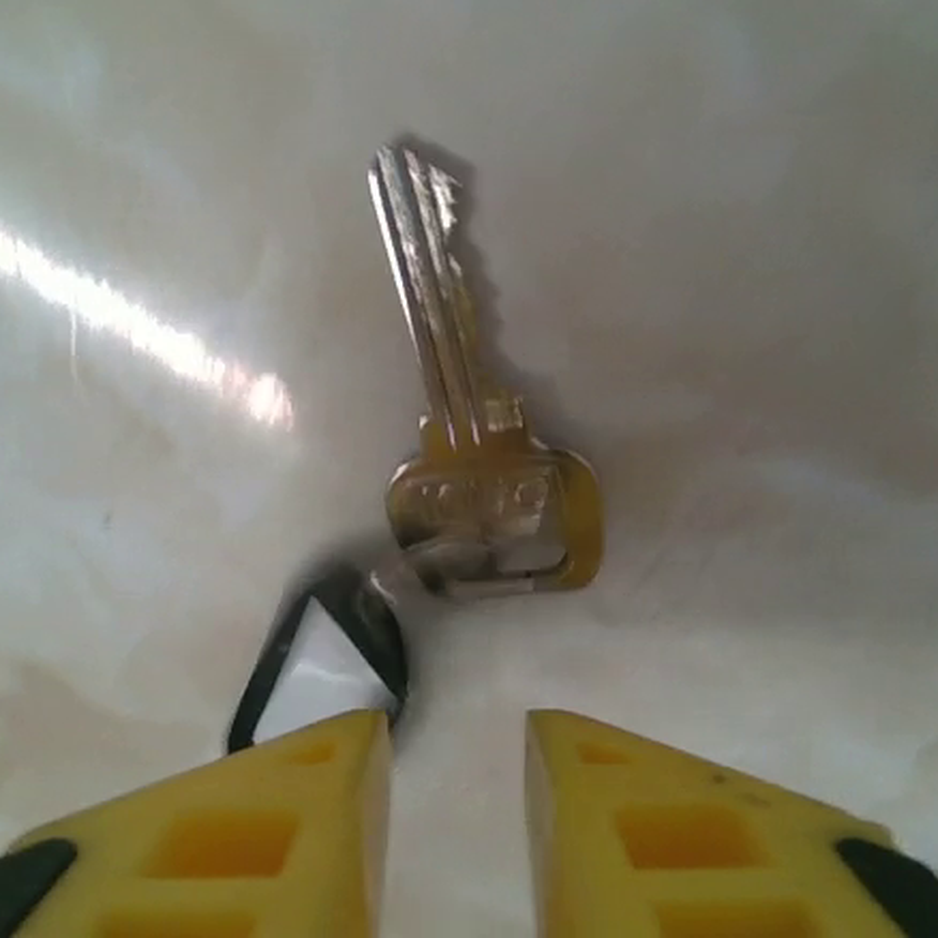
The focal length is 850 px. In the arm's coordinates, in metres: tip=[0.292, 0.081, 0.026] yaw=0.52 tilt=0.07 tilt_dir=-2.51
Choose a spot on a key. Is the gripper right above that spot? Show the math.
Key: pixel (485, 482)
Spot straight below the gripper: (468, 640)
Gap right in the picture ≈ 0.001 m
Gap up in the picture ≈ 0.025 m
Picture right, in the arm's axes = (cos(yaw), sin(yaw)) = (cos(0.52), sin(0.52)) = (0.868, 0.497)
Picture up, in the arm's axes = (-sin(yaw), cos(yaw)) = (-0.497, 0.868)
Move = gap right × picture right + gap up × picture up = 0.001 × (0.868, 0.497) + 0.025 × (-0.497, 0.868) = (-0.012, 0.022) m
New position = tip + move = (0.292, 0.081) + (-0.012, 0.022) = (0.280, 0.103) m
Length of the move = √((-0.012)² + 0.022²) = 0.025 m
Lined up (within 0.02 m)? 0.025 ≥ 0.02, so no
